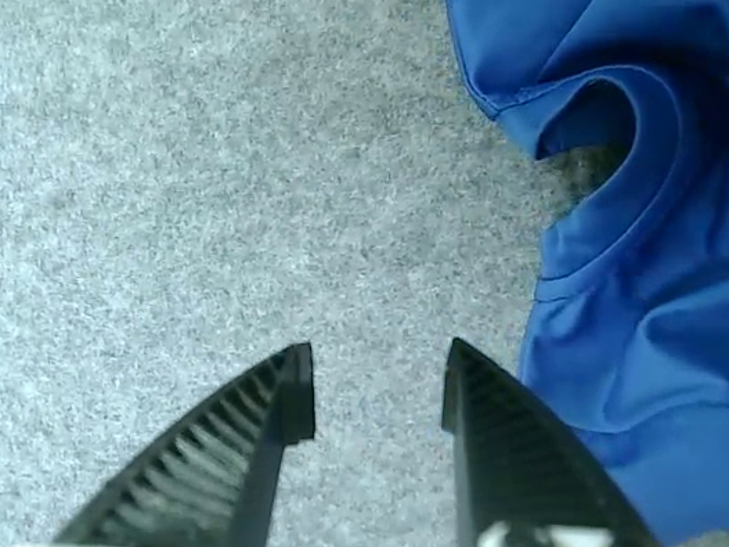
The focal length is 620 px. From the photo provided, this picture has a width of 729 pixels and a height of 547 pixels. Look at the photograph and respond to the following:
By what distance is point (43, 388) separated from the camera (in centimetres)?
31.9

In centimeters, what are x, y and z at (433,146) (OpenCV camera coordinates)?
(2.7, -4.9, 24.0)

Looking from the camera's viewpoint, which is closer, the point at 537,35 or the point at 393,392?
the point at 537,35

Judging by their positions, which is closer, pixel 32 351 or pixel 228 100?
pixel 228 100

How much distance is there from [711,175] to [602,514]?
16.0cm

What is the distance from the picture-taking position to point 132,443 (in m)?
0.31

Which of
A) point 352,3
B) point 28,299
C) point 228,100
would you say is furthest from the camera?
point 28,299

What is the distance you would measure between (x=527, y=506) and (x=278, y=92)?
20.9 centimetres

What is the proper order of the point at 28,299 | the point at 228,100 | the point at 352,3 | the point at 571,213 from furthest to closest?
the point at 28,299 > the point at 228,100 > the point at 352,3 > the point at 571,213

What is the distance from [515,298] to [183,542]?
18.2 cm

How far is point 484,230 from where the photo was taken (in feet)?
0.78

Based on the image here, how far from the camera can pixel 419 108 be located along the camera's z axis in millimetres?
239

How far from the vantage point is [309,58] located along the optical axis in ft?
0.82

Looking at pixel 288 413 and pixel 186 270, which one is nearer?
pixel 288 413

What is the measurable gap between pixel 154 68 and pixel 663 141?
0.680 feet

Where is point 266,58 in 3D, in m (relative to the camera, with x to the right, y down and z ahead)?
(-0.041, -0.089, 0.255)

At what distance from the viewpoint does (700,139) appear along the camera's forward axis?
0.20m

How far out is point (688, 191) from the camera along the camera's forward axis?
0.669 ft

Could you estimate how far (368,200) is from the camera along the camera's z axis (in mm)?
251

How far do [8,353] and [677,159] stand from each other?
0.32m

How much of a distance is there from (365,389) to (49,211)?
0.584ft

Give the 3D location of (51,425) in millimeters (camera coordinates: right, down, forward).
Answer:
(-160, 78, 321)

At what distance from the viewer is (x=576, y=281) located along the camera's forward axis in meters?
0.21
